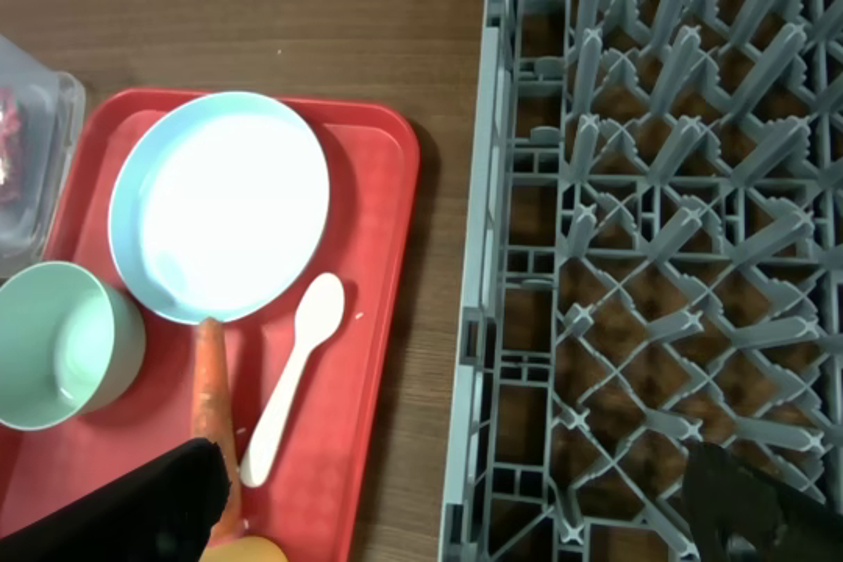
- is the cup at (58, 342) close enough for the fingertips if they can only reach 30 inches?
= yes
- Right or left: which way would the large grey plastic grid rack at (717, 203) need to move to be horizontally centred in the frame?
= left
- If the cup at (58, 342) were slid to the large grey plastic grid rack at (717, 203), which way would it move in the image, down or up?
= up
